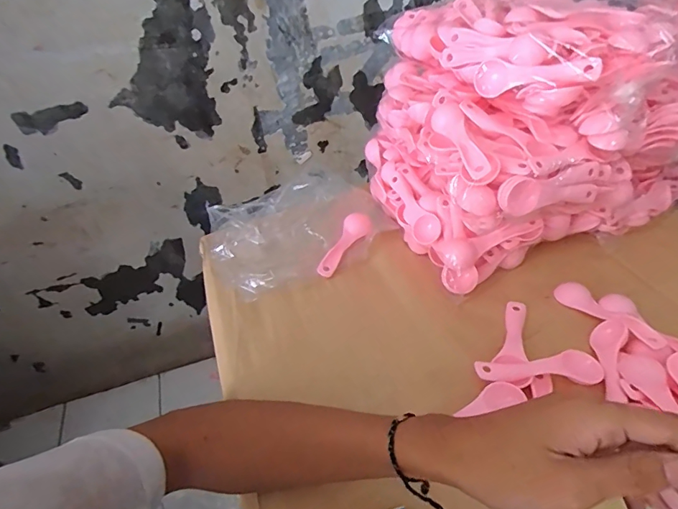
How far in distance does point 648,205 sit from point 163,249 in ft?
3.734

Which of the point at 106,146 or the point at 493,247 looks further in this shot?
the point at 106,146

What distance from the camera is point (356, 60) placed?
1.067 metres

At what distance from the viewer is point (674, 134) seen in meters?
0.475

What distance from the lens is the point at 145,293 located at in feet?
4.376

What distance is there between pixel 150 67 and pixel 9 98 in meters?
0.302

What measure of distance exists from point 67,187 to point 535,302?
1.096 m

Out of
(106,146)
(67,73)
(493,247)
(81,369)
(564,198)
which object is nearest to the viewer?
(564,198)

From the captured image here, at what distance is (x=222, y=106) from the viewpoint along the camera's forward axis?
1.040 metres

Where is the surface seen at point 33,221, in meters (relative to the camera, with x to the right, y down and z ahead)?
(-0.779, -0.085, 1.116)

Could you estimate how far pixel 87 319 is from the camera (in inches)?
52.59

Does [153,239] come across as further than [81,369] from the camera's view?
No

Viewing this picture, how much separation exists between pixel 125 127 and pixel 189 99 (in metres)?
0.164

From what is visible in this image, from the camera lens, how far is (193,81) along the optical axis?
0.994 meters

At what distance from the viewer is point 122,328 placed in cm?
139.7

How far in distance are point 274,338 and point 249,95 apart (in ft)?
2.435

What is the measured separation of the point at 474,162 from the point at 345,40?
0.749m

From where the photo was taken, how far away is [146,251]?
124.7cm

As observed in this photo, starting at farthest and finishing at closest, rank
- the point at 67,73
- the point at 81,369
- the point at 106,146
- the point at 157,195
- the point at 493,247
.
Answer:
the point at 81,369
the point at 157,195
the point at 106,146
the point at 67,73
the point at 493,247

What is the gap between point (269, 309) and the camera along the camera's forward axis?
0.509 meters

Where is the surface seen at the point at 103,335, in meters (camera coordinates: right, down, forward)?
(-0.749, 0.256, 1.391)

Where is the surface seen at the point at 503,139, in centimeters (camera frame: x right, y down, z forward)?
(16.7, -11.6, 44.4)

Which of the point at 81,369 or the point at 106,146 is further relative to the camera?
the point at 81,369
